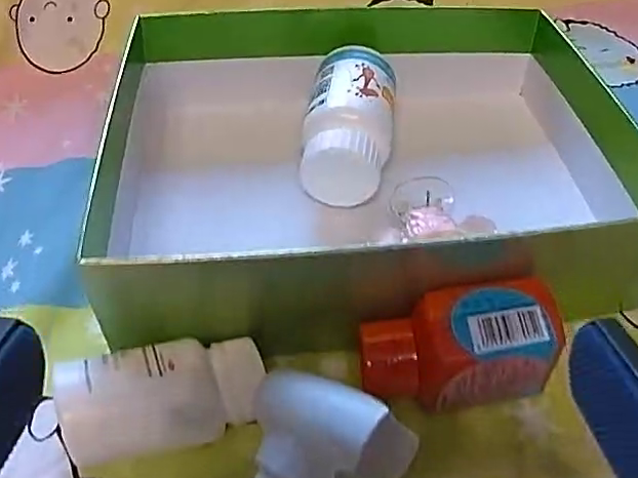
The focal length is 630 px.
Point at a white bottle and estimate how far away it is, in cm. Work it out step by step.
Pixel: (343, 133)
Edges: (304, 122), (392, 129)
Size in the image = sqrt((392 - 304)**2 + (129 - 122)**2) = 88 px
Real size ~ 4.8 cm
Distance = focal length * real size / size in the image = 630 * 4.8 / 88 = 34.4 cm
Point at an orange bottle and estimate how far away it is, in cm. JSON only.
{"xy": [479, 342], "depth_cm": 23.0}
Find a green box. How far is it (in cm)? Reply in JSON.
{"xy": [491, 82], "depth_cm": 43.7}
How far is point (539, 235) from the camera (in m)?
0.243
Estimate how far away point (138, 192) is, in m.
0.354
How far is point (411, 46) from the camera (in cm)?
41.4
